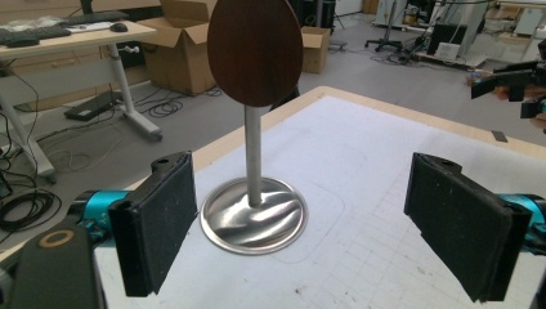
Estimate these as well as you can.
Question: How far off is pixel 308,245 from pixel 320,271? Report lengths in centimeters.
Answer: 3.7cm

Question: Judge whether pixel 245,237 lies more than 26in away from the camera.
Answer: no

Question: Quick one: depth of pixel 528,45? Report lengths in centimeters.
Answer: 257.7cm

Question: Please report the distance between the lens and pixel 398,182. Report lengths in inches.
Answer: 17.7in

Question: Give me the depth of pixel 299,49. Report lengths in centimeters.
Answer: 22.1cm

